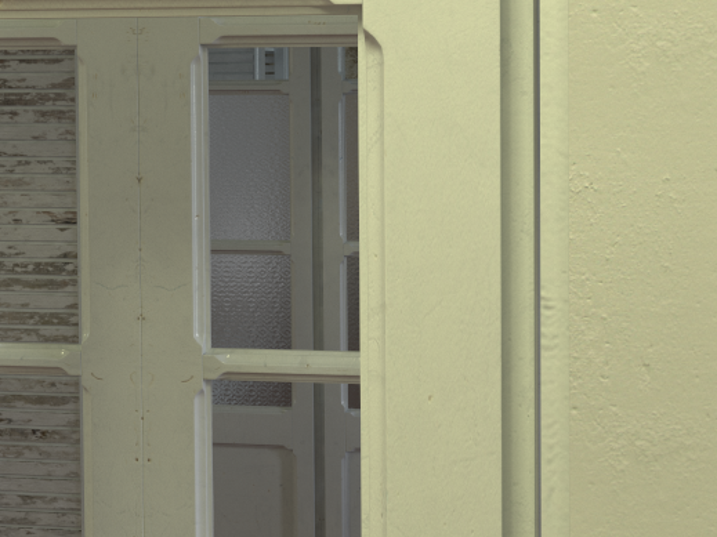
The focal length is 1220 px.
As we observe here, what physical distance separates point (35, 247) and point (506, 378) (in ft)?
8.92

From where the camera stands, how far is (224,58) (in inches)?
122

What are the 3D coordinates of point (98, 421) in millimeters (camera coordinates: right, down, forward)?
(-342, 199, 1663)

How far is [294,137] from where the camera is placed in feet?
10.2

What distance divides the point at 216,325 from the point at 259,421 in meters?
0.27

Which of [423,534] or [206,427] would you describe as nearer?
[423,534]

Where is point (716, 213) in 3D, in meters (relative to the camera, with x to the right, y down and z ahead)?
(0.18, -0.03, 0.62)

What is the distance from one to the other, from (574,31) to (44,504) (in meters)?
3.00

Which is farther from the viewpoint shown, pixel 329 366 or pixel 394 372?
pixel 329 366

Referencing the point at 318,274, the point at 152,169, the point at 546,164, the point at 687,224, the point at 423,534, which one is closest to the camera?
the point at 687,224

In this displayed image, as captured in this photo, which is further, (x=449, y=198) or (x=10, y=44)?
(x=10, y=44)

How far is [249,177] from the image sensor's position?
3147 mm

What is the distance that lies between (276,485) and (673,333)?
2710 millimetres

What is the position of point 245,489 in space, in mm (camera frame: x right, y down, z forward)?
(-293, 567, 3285)

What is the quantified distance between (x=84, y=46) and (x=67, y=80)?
5.44 ft

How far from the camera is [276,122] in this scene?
3114 millimetres

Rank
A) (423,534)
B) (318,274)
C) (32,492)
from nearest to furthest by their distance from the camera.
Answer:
(423,534)
(318,274)
(32,492)

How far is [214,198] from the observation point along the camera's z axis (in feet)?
10.4

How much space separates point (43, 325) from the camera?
330cm

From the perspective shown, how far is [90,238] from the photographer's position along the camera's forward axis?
5.33 ft

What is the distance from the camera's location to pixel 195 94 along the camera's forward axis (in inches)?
62.2

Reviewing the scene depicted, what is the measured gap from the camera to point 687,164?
24.3 inches

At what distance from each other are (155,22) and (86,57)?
10cm
